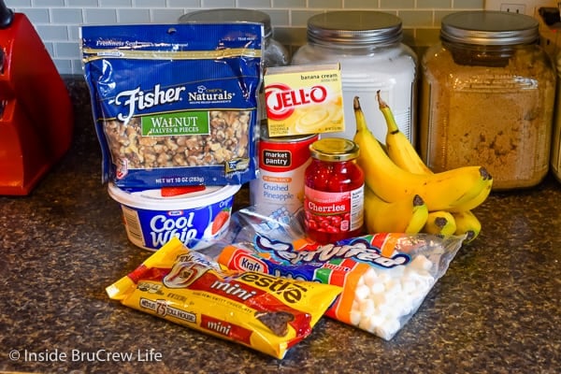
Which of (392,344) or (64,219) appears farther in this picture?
(64,219)

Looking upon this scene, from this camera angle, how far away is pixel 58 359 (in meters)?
0.87

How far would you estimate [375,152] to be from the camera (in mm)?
1107

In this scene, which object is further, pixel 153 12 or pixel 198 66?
pixel 153 12

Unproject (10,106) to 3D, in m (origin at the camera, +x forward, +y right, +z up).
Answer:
(1.21, -0.43, 0.13)

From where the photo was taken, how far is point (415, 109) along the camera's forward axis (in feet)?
4.11

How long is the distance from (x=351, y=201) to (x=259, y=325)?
0.27 metres

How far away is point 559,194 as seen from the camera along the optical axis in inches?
48.3

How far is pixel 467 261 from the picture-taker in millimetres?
1049

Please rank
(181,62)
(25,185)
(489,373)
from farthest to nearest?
(25,185), (181,62), (489,373)

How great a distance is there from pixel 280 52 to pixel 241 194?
0.24 m

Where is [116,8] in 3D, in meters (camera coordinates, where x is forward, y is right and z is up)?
(1.38, -0.30, 0.32)

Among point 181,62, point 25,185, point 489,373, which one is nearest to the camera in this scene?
point 489,373

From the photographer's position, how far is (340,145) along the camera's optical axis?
1066 mm

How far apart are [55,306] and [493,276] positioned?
1.86 feet

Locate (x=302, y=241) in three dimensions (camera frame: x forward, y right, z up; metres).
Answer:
(1.11, 0.03, -0.08)

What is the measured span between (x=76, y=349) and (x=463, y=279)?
50 centimetres

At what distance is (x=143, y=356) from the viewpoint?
0.87 metres

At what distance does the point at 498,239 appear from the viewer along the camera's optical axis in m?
1.10

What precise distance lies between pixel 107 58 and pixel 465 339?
23.2 inches

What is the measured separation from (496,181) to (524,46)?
0.21 m

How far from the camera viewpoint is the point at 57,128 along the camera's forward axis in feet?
4.46

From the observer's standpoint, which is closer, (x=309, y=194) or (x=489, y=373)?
(x=489, y=373)
